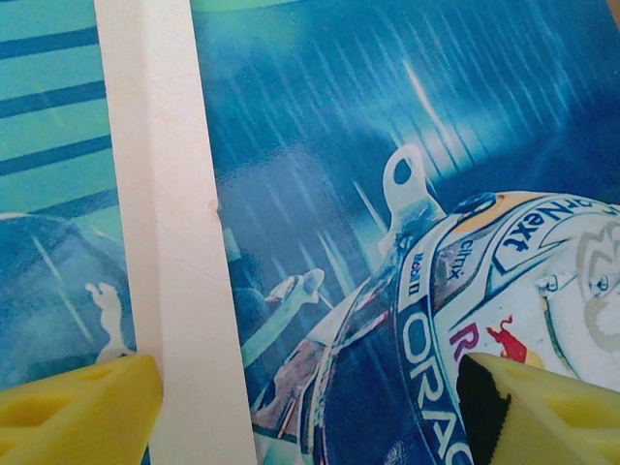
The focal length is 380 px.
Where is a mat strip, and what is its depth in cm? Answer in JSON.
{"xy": [170, 194], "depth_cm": 10.0}
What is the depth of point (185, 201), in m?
0.100
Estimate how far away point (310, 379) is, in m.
0.103
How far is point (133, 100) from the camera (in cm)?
10.1
